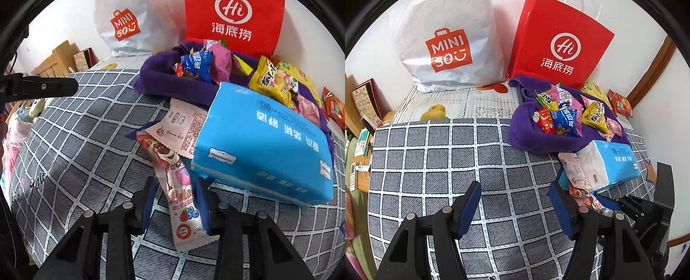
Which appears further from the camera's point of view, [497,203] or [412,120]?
[412,120]

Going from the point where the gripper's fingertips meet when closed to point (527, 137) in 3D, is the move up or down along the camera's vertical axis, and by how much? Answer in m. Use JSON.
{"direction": "up", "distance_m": 0.054}

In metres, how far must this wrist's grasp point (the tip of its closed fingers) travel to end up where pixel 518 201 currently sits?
0.064

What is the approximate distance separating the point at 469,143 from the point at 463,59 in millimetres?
178

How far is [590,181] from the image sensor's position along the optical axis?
0.695 ft

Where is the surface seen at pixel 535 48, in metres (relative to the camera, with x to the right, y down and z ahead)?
(0.048, -0.245, 0.250)

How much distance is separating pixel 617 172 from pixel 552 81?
0.291m

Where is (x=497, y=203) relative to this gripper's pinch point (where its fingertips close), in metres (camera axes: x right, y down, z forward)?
(-0.024, 0.039, 0.040)

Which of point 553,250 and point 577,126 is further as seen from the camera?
point 577,126

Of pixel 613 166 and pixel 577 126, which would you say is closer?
pixel 613 166

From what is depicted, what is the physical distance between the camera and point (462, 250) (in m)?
0.124

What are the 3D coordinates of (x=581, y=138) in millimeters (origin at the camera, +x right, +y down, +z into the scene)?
(123, -20, 226)

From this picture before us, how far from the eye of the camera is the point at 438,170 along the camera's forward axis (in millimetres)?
173

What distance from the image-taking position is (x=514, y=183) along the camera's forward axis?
0.194m

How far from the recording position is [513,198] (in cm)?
18.1

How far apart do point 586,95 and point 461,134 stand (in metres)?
0.392

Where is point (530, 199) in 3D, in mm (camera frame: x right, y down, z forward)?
(23, 74, 185)

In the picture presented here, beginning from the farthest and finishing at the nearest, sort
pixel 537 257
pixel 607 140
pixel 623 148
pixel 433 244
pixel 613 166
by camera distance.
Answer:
pixel 607 140 > pixel 623 148 > pixel 613 166 > pixel 537 257 > pixel 433 244

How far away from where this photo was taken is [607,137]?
0.975 ft

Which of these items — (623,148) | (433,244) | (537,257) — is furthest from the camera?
(623,148)

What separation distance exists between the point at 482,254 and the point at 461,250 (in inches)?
1.13

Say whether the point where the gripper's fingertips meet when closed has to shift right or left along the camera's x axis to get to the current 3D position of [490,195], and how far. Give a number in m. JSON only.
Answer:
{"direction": "left", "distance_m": 0.034}

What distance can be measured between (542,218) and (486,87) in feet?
1.020

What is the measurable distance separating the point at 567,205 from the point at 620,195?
270 millimetres

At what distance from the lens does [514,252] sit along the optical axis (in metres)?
0.135

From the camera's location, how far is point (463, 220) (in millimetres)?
69

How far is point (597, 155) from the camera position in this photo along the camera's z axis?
199 millimetres
